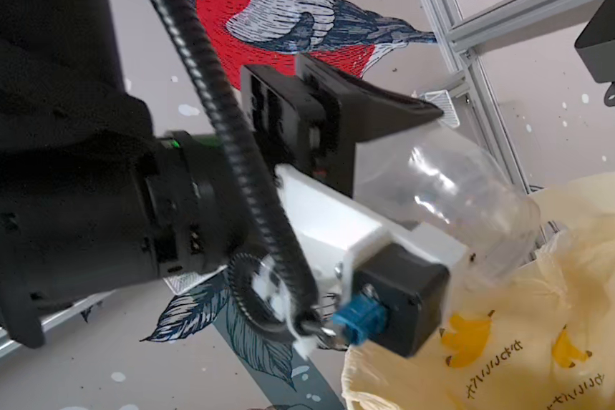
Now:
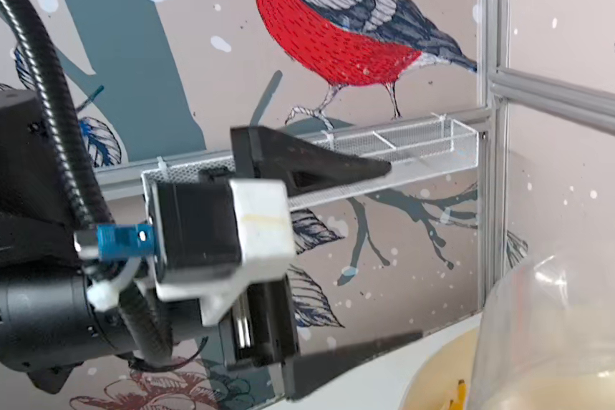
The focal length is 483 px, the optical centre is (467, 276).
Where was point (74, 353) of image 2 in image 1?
moved
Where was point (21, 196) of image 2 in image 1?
moved
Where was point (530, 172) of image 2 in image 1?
[523, 112]
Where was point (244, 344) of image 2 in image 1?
moved
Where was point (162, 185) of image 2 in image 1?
moved
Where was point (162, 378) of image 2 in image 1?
out of view
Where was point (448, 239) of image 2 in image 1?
hidden
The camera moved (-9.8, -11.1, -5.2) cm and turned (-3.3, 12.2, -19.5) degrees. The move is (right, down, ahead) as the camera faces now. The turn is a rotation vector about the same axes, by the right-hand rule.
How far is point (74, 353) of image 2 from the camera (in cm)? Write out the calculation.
Same point in image 1: it moved, so can't triangulate
Estimated depth ~ 24.7 cm
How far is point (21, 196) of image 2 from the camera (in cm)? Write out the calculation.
Same point in image 1: it moved, so can't triangulate
Estimated depth ~ 21.3 cm
